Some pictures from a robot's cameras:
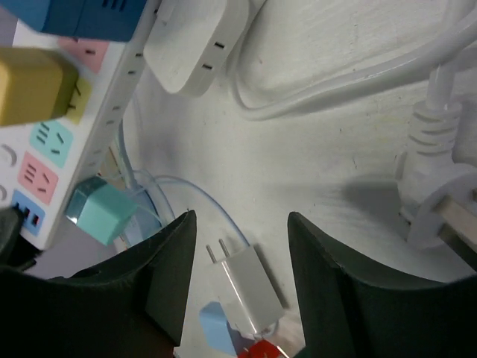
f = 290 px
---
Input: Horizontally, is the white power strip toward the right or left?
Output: left
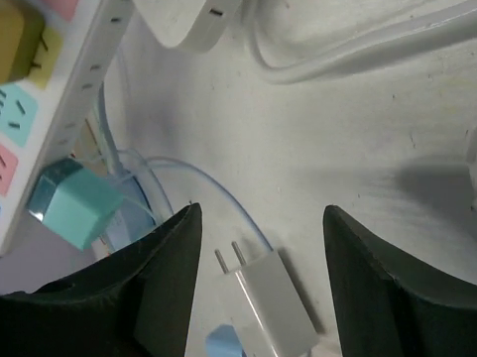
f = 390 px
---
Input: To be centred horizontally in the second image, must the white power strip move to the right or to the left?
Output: right
